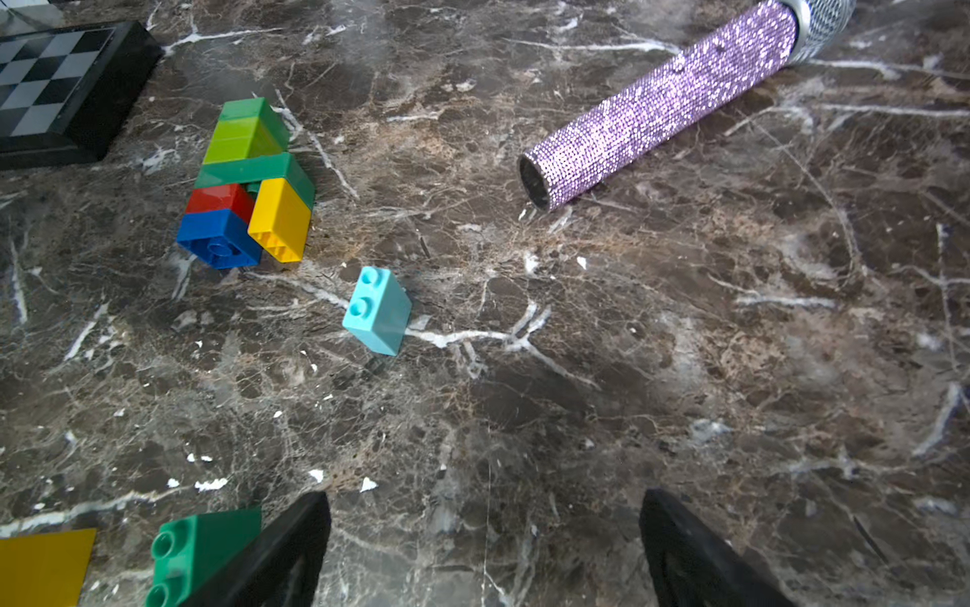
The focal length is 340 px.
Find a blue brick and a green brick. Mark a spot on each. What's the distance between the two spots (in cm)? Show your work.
Blue brick: at (213, 234), depth ≈ 20.4 cm
Green brick: at (247, 171), depth ≈ 22.2 cm
Offset across the image ≈ 4.3 cm
Depth offset = 22.2 − 20.4 = 1.8 cm
Total distance = √(offset across the image² + depth offset²) = √(4.3² + 1.8²) = 4.7 cm
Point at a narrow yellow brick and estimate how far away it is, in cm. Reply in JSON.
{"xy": [281, 213], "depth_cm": 21.0}
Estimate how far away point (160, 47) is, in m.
0.354
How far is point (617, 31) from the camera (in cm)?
28.5
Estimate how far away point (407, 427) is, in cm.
18.1
